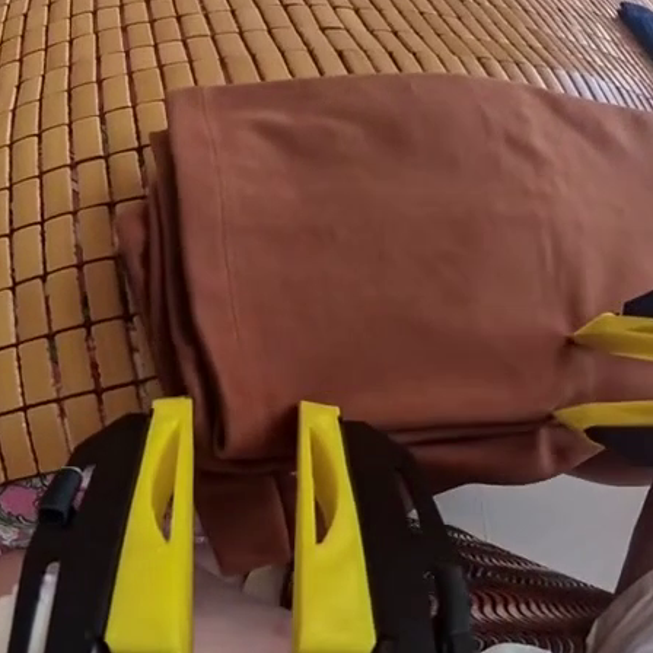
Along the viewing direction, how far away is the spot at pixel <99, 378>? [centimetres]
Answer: approx. 22.2 centimetres
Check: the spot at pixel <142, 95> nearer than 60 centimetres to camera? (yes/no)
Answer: yes
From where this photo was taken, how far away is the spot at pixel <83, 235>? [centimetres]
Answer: approx. 24.4 centimetres
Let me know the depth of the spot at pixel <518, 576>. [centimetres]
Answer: approx. 44.0 centimetres
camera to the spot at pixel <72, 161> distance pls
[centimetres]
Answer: approx. 26.0 centimetres
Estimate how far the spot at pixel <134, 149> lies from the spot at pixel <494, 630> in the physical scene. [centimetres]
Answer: approx. 48.2 centimetres
